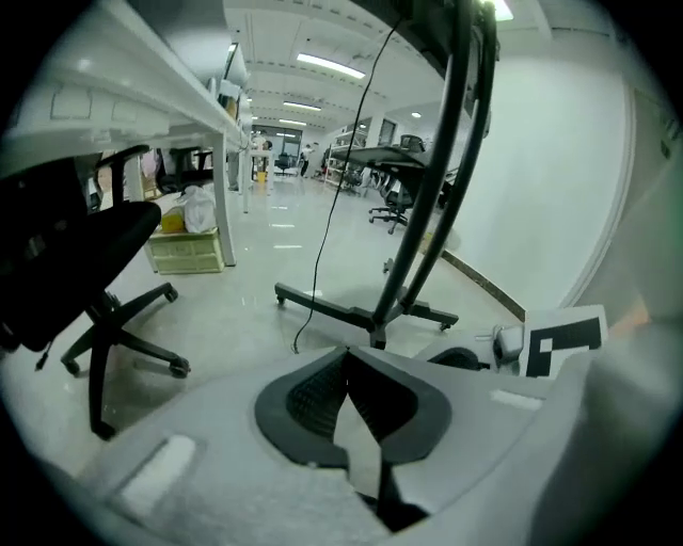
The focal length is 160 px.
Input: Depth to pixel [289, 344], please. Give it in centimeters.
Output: Pixel [289, 344] sits about 53.6cm away.
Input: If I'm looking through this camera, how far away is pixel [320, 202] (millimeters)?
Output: Pixel [320, 202] sits about 2695mm away.
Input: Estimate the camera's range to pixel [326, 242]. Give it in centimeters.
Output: 132.3cm.
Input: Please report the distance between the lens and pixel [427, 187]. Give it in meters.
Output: The camera is 0.315m from pixel [427, 187].
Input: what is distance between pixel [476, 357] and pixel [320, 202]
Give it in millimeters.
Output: I get 2921mm.
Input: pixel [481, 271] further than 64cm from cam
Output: yes
